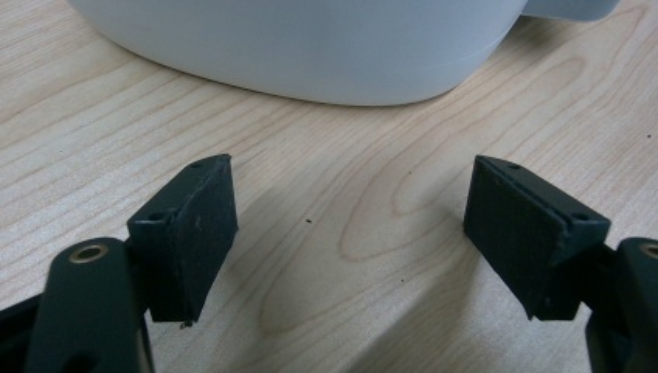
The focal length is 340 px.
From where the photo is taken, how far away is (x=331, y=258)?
0.101 m

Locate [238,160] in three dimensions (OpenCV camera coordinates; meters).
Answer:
(-0.031, -0.009, 0.115)

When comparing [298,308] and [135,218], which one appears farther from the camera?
[298,308]

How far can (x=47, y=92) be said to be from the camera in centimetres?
12.6

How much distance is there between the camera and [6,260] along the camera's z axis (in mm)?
100

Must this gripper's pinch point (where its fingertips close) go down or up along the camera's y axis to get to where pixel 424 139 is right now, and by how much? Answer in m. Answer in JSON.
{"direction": "up", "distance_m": 0.019}

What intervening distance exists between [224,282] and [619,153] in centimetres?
14.1

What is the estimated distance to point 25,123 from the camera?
4.73 inches

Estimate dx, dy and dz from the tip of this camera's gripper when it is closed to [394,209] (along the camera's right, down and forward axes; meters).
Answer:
(0.011, 0.005, -0.003)

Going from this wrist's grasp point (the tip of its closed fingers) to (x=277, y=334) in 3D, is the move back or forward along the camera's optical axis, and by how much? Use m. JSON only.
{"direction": "back", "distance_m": 0.019}

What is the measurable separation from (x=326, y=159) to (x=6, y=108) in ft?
0.391

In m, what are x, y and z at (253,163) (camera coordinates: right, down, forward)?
(-0.026, -0.008, 0.115)

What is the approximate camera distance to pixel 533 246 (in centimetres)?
6.5

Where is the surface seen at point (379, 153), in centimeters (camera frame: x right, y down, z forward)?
(1.7, -1.2, 11.7)

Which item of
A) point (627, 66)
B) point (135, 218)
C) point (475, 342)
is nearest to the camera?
point (135, 218)

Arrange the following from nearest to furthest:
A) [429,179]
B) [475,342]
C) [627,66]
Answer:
1. [475,342]
2. [429,179]
3. [627,66]

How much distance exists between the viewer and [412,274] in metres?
0.100

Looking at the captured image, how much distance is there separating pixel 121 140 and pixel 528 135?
0.145m

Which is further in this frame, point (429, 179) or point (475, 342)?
point (429, 179)

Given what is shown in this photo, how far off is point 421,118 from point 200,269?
0.296ft

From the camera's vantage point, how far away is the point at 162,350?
0.090m

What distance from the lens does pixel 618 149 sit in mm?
119

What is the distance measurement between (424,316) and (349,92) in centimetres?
7.4

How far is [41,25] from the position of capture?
0.462 feet

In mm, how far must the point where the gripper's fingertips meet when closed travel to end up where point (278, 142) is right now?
33

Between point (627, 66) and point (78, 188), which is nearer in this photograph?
point (78, 188)
